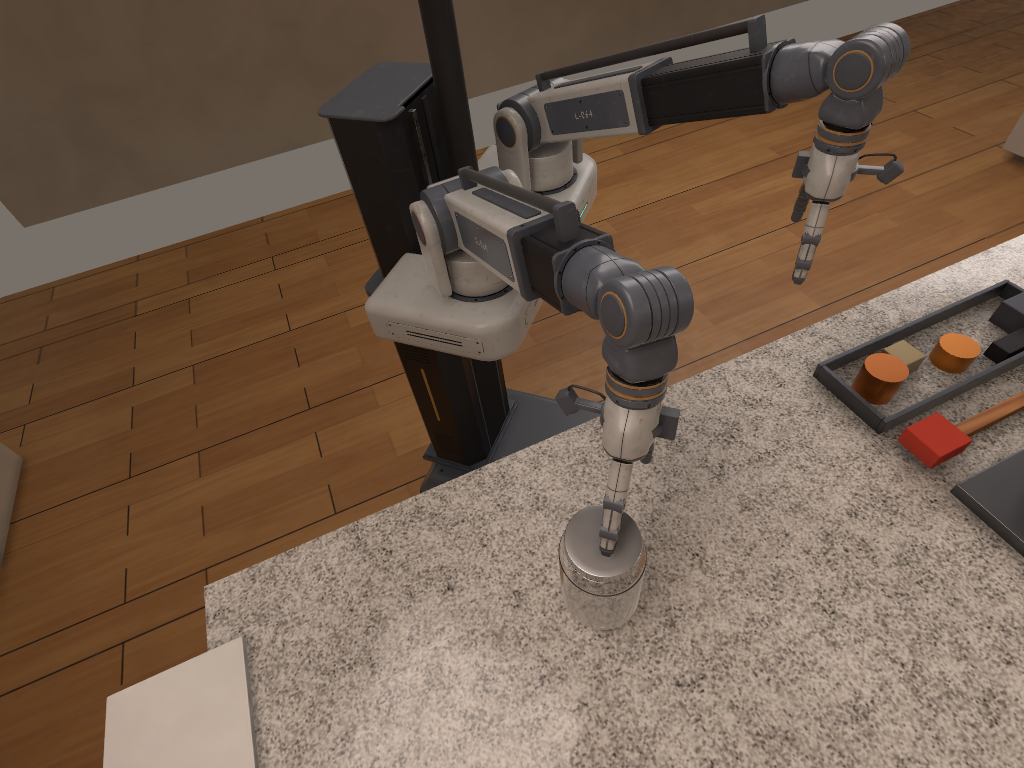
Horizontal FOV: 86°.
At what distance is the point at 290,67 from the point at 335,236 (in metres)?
1.301

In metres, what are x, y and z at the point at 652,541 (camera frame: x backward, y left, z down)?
(-0.761, -0.194, 0.218)

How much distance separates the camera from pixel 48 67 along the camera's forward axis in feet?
9.798

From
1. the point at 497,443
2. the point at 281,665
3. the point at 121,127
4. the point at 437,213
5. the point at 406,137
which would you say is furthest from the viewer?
the point at 121,127

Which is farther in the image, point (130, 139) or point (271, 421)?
point (130, 139)

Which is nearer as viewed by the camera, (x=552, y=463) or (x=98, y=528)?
(x=552, y=463)

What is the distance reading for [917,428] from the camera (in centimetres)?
77.7

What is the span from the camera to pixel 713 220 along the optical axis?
2.777 meters

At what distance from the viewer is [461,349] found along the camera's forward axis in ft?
3.124

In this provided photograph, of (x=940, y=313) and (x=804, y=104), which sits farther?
(x=804, y=104)

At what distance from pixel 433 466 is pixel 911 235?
2443mm

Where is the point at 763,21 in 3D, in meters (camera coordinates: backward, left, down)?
(-0.691, -0.315, -0.455)

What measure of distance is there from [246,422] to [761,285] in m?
2.262

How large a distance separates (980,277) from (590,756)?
1.077 m

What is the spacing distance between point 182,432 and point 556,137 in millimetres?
1963

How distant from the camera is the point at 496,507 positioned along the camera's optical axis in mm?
819

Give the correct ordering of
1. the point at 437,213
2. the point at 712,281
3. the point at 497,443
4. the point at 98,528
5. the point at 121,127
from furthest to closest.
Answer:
the point at 121,127 → the point at 712,281 → the point at 98,528 → the point at 497,443 → the point at 437,213

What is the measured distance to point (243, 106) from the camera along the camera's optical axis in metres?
3.476

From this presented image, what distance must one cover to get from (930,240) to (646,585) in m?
2.658

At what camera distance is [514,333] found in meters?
0.936

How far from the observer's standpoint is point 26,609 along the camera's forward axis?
5.892ft

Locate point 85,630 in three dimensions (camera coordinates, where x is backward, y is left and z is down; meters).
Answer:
(-1.730, 1.340, 0.774)

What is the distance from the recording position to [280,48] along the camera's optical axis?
131.89 inches
